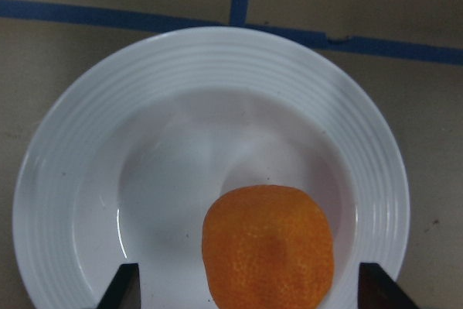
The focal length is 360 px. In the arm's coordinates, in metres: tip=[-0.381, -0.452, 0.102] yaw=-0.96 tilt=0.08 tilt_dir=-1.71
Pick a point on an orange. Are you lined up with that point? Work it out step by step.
Orange: pixel (267, 237)
Going straight down, the gripper lands at: (238, 246)
Gap right in the picture: about 0.015 m
Gap up in the picture: about 0.004 m
Picture right, in the arm's axes = (cos(yaw), sin(yaw)) = (cos(-0.96), sin(-0.96)) = (0.574, -0.819)
Picture up, in the arm's axes = (-sin(yaw), cos(yaw)) = (0.819, 0.574)
Move = gap right * picture right + gap up * picture up = 0.015 * (0.574, -0.819) + 0.004 * (0.819, 0.574) = (0.012, -0.010) m
Goal = tip + move = (-0.381, -0.452) + (0.012, -0.010) = (-0.369, -0.462) m
Length of the move = sqrt(0.012^2 + (-0.010)^2) = 0.016 m
Lined up (within 0.02 m)? 0.016 < 0.02, so yes
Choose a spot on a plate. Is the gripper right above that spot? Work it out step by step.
Plate: pixel (190, 115)
Going straight down, the gripper lands at: (238, 246)
Gap right in the picture: about -0.024 m
Gap up in the picture: about 0.065 m
Picture right, in the arm's axes = (cos(yaw), sin(yaw)) = (cos(-0.96), sin(-0.96)) = (0.574, -0.819)
Picture up, in the arm's axes = (-sin(yaw), cos(yaw)) = (0.819, 0.574)
Move = gap right * picture right + gap up * picture up = -0.024 * (0.574, -0.819) + 0.065 * (0.819, 0.574) = (0.039, 0.057) m
Goal = tip + move = (-0.381, -0.452) + (0.039, 0.057) = (-0.342, -0.395) m
Length of the move = sqrt(0.039^2 + 0.057^2) = 0.069 m
Lined up (within 0.02 m)? 0.069 >= 0.02, so no
